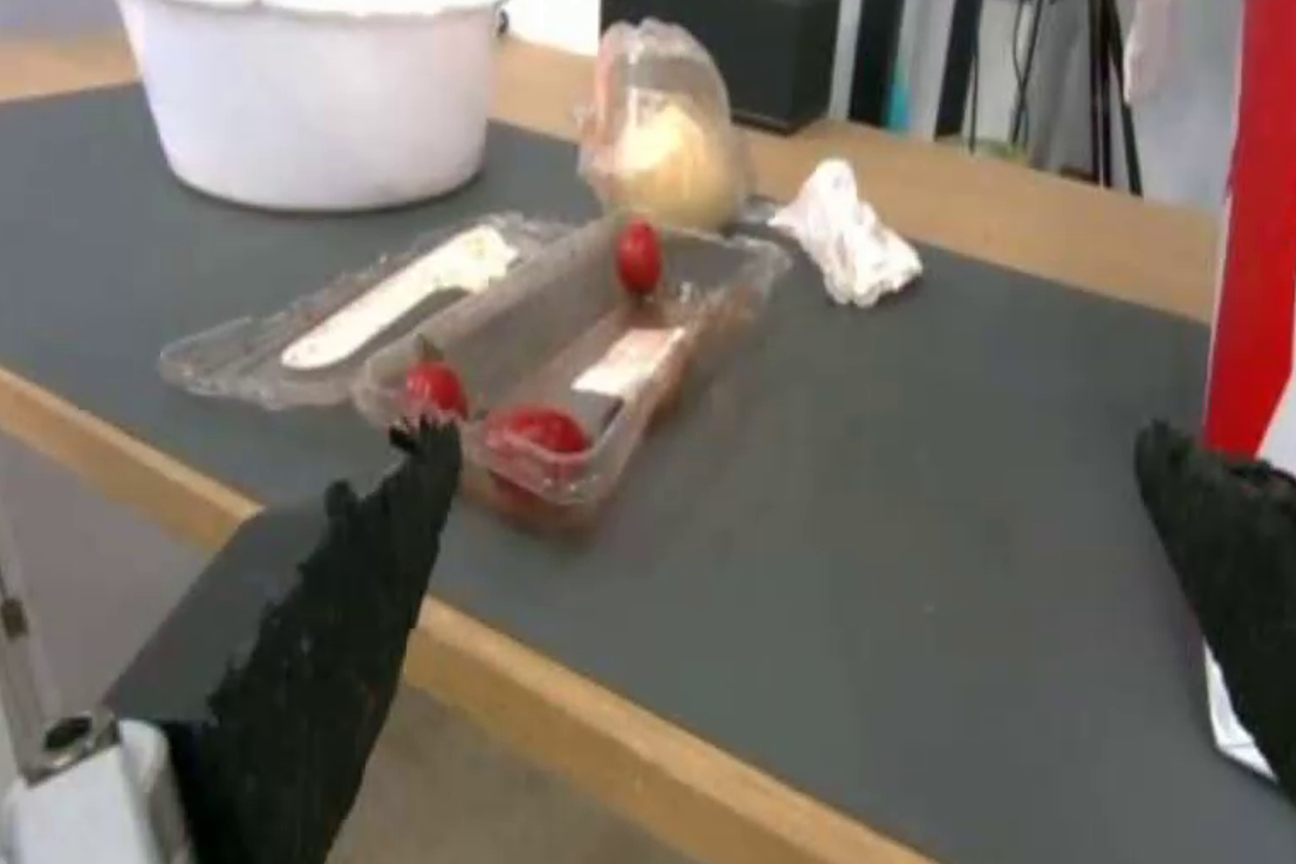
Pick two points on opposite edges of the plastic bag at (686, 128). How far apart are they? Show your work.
True span ~ 9.4 cm
Opposite edges: (590, 105), (741, 142)
Apparent span = sqrt((741 - 590)**2 + (142 - 105)**2) = 155 px
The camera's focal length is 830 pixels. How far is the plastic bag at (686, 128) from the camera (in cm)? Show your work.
Depth = focal length * true span / apparent span = 830 * 9.4 / 155 = 50.3 cm
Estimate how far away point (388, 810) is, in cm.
117.8
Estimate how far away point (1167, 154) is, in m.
2.878
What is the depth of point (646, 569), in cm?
29.1
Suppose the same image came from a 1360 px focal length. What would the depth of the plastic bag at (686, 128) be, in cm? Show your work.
Depth = focal length * true span / apparent span = 1360 * 9.4 / 155 = 82.5 cm
